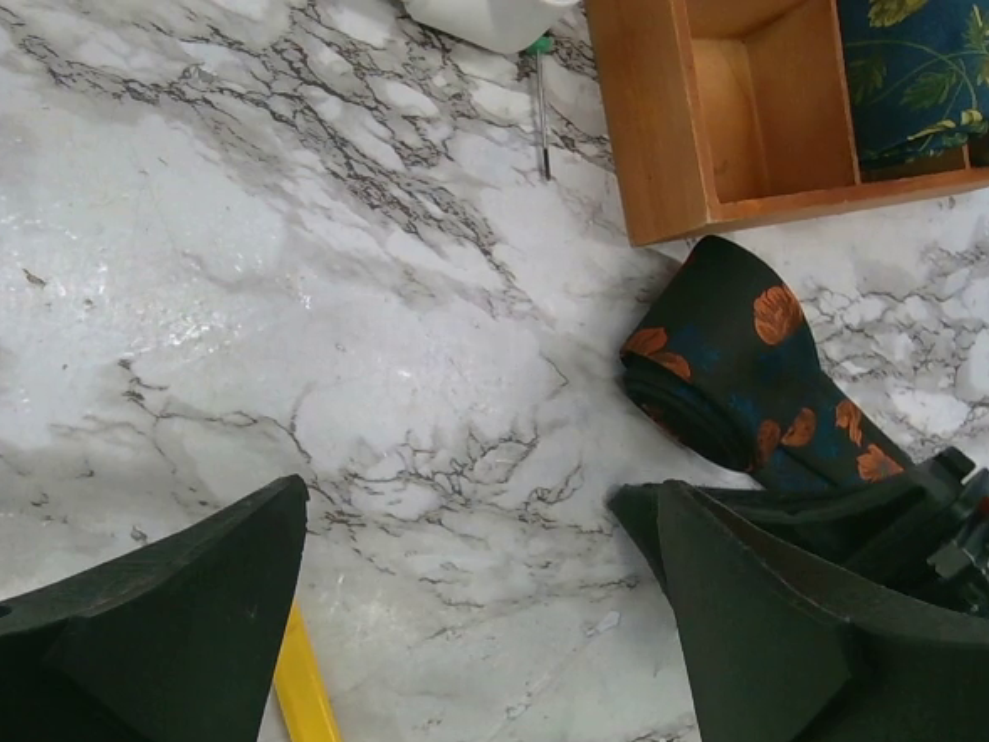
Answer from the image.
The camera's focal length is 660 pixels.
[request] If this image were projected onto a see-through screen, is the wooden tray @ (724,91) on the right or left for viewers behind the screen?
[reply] Left.
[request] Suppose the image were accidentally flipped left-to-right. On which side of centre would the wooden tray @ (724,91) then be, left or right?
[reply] Left.
